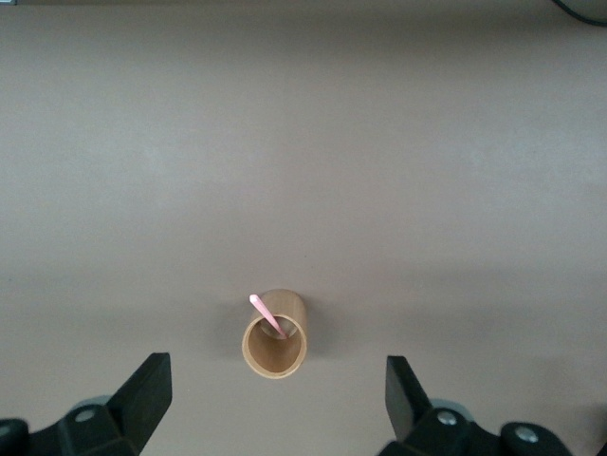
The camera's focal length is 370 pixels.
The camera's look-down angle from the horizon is 85 degrees.
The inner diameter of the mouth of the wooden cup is 73 mm.
